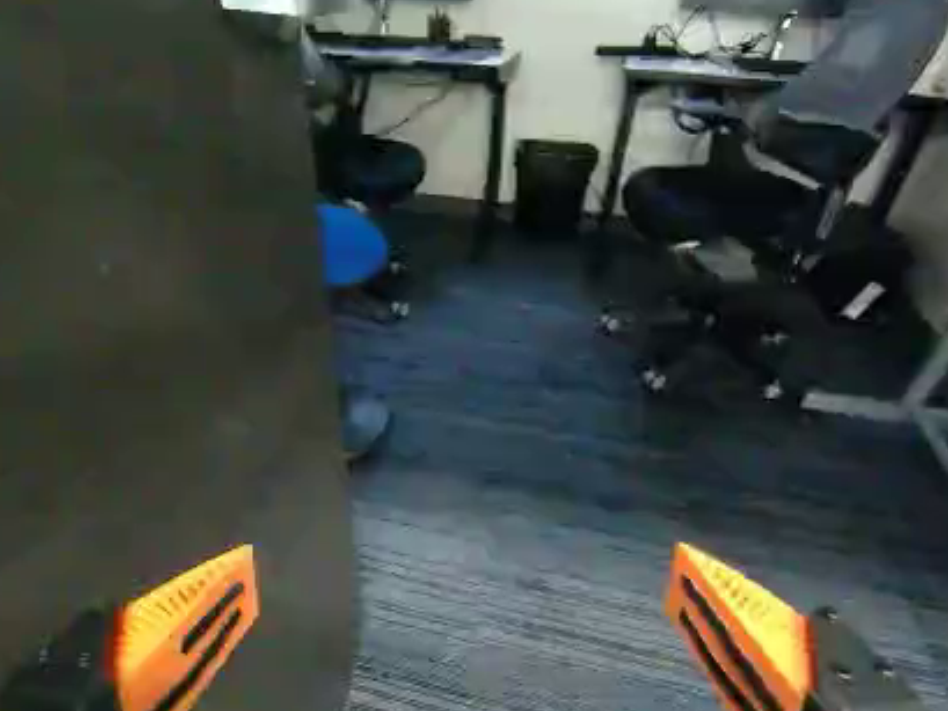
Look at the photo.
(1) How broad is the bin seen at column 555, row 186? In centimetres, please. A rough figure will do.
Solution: 32 centimetres or so.
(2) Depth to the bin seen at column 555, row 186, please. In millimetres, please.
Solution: Roughly 2501 millimetres.
